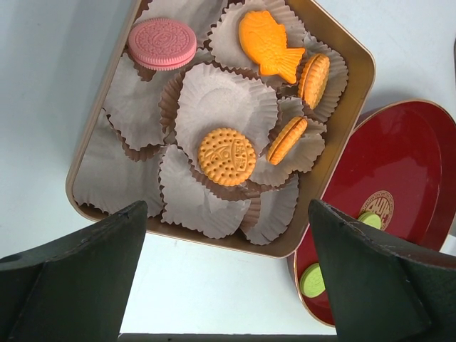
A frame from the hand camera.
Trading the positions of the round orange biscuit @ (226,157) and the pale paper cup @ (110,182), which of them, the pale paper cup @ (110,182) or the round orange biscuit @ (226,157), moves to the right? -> the pale paper cup
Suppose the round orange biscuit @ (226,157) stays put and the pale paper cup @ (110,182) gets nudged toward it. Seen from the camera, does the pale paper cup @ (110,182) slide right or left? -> right
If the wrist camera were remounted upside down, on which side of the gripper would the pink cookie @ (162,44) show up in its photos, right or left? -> right
